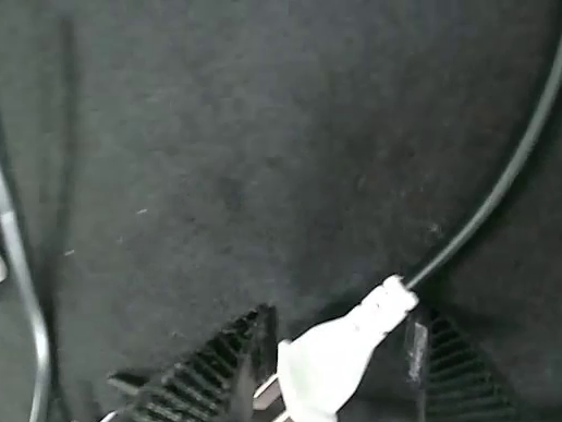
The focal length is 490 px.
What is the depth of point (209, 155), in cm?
12.9
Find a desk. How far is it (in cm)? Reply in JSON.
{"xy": [242, 131], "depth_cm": 12.4}
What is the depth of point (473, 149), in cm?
10.8
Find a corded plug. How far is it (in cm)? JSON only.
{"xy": [329, 369], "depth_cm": 12.0}
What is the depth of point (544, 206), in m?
0.107
